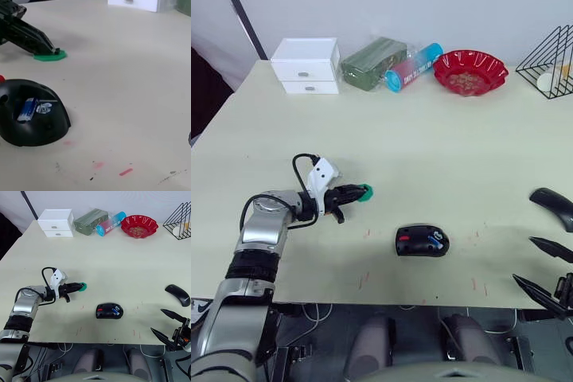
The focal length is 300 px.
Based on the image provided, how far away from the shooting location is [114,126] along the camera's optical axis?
25.5 centimetres

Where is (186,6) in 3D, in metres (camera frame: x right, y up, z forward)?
(0.204, 0.203, 0.712)

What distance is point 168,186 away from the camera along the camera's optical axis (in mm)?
185

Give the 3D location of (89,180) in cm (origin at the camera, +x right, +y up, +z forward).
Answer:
(-0.4, -5.6, 19.0)

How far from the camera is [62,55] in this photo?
414 millimetres

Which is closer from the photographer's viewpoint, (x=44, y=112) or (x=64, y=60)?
(x=44, y=112)

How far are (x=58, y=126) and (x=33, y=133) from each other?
22mm

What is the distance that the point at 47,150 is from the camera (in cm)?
21.9

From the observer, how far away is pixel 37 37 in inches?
16.26

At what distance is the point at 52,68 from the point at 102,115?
0.438 ft

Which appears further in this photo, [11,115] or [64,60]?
[64,60]

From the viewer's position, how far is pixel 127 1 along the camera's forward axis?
79.1 centimetres

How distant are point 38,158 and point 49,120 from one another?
0.04 m

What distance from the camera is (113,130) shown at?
0.25 m

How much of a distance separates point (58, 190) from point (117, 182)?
0.04 m

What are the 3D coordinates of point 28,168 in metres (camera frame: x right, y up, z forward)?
(-0.048, -0.051, 0.199)

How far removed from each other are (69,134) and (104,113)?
0.155 ft

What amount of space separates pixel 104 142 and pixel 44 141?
48mm

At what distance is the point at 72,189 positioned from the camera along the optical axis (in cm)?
18.0

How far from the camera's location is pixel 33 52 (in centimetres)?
42.0
